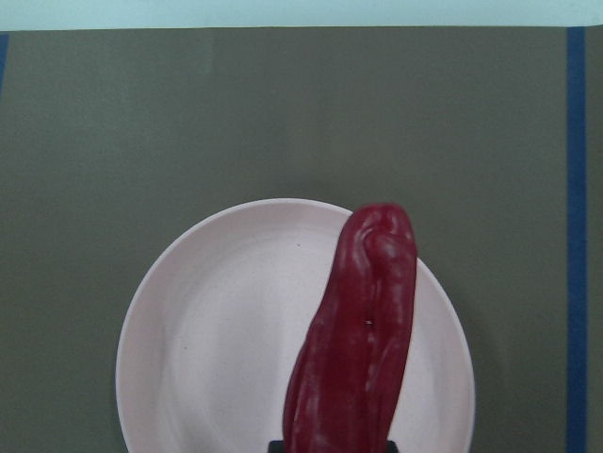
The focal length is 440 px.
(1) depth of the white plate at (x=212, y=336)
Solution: Approx. 10.7 inches
